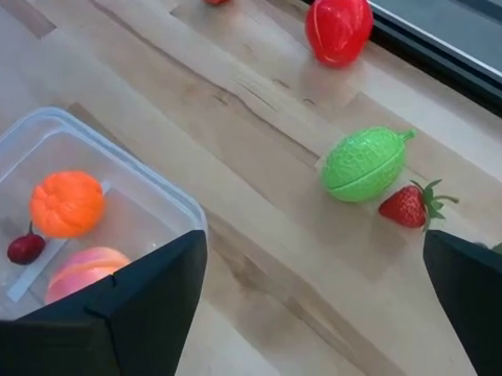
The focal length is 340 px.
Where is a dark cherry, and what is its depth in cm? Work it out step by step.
Location: (25, 248)
Opposite edges: (17, 238), (38, 257)
Size in pixels = sqrt((38 - 17)^2 + (257 - 238)^2) = 28 px
Physical size: about 2.1 cm
Depth = focal length * physical size / size in pixels = 340 * 2.1 / 28 = 25.5 cm
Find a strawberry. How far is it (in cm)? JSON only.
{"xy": [410, 205], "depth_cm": 24.3}
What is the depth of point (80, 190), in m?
0.255
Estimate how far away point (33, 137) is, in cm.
24.8
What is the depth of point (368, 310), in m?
0.247
